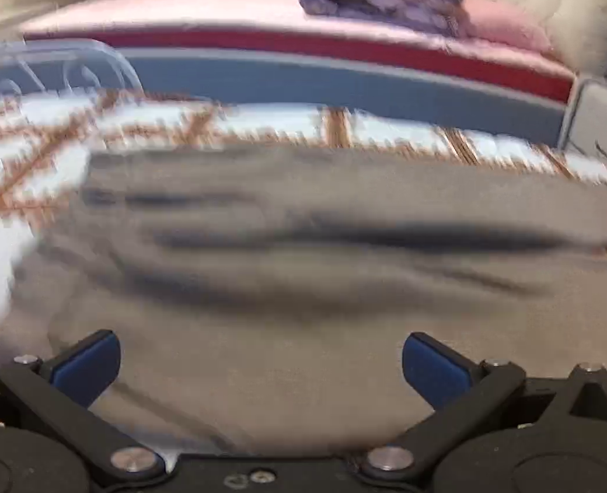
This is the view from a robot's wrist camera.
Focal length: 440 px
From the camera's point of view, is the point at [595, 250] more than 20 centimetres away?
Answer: yep
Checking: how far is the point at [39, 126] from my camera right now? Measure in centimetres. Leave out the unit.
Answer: 55.9
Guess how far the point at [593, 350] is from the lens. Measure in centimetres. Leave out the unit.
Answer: 31.0
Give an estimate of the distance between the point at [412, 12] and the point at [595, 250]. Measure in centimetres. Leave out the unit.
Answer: 109.7
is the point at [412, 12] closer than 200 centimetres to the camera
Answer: yep
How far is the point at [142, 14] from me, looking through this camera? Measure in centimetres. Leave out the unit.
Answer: 119.5
